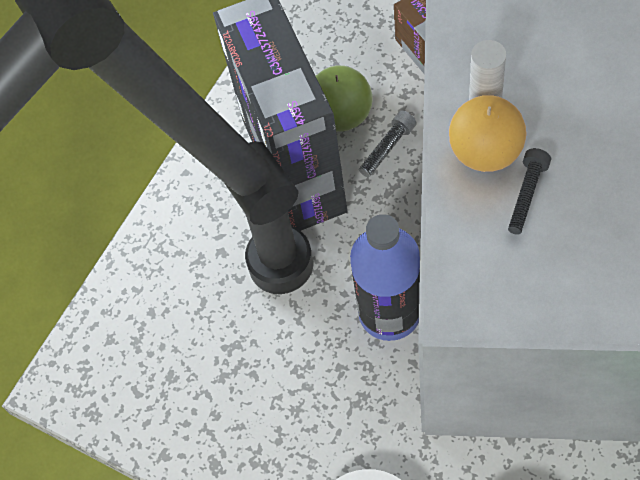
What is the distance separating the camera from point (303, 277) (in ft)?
3.954

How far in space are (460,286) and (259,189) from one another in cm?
21.3

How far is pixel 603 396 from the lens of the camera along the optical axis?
100.5 cm

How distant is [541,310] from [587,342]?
4.5cm

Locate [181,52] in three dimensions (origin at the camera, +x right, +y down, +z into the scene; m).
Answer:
(-0.306, -0.414, 2.526)

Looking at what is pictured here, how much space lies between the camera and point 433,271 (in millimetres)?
954

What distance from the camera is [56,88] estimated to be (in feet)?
8.244

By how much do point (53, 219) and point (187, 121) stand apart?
152.9 cm

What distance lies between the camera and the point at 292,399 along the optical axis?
45.88 inches

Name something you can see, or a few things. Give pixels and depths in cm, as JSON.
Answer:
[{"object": "box", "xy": [284, 105], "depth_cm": 108.8}, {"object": "bolt", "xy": [534, 168], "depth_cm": 97.1}]

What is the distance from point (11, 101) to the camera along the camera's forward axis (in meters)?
0.763

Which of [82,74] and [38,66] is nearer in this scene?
[38,66]

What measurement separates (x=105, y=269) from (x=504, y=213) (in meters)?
0.484

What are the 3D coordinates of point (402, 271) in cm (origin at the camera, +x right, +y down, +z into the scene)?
(7.6, 2.9, 106.2)

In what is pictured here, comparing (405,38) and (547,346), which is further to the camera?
(405,38)

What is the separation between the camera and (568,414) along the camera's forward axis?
1.054 meters

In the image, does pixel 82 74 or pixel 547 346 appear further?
pixel 82 74

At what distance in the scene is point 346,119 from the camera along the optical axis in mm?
1260
